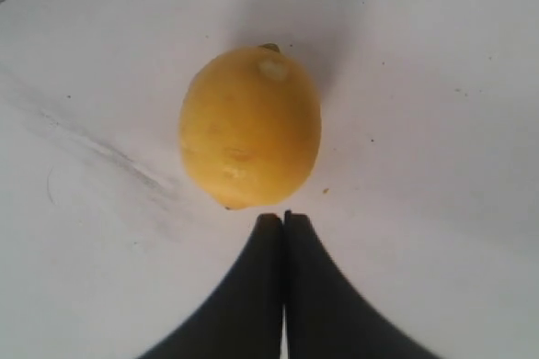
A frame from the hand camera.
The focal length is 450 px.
how should the end effector move to reach the lemon at (251, 129), relative to itself
Answer:
left: 0.4 inches / up: 0.6 inches / forward: 1.8 inches
